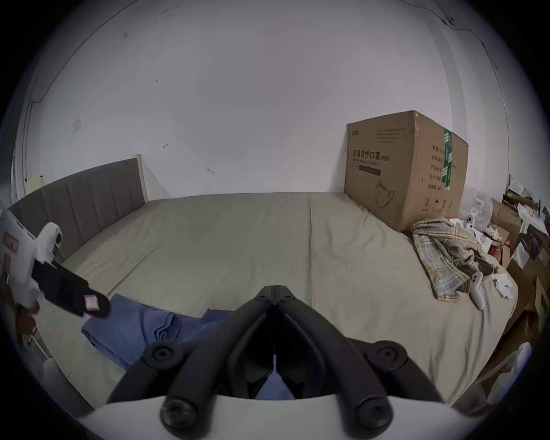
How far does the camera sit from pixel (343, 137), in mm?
Around 937 mm.

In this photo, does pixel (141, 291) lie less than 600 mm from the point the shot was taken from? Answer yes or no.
Yes.

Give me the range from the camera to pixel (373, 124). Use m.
Around 0.65 m.

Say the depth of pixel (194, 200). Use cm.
Around 93 cm.

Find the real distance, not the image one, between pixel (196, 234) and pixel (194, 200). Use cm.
Around 48 cm.

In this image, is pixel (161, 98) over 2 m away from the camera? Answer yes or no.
No.

